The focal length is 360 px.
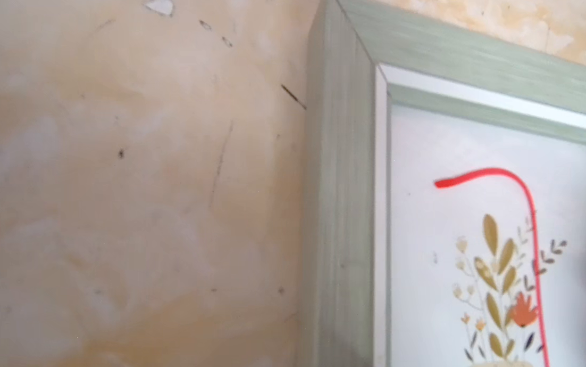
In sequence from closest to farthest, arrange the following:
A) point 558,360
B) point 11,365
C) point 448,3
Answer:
point 11,365 → point 558,360 → point 448,3

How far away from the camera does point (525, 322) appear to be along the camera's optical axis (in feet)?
0.362

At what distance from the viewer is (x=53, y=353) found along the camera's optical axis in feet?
0.294

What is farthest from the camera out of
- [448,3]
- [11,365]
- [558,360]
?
[448,3]

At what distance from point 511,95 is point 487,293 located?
0.065 meters

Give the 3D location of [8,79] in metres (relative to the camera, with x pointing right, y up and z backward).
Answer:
(-0.070, 0.023, -0.102)

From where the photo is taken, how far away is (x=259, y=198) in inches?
4.25

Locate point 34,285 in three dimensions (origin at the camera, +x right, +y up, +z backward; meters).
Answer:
(-0.062, -0.024, -0.092)

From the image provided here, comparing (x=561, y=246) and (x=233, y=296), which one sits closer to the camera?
(x=233, y=296)

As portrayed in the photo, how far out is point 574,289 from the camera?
0.117 meters

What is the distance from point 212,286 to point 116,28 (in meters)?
0.072

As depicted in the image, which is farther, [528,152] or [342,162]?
[528,152]

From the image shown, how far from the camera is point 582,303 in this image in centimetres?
11.6

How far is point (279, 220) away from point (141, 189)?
0.038m

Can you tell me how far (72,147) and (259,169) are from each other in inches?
1.89

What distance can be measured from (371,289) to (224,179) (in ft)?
0.168

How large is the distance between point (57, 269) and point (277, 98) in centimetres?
7.3

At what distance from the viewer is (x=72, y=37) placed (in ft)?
0.354

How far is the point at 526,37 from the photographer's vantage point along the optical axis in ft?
0.483

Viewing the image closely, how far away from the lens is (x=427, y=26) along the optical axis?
12.0 cm

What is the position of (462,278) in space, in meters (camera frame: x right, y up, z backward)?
(0.057, -0.029, -0.110)

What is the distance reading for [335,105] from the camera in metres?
0.105
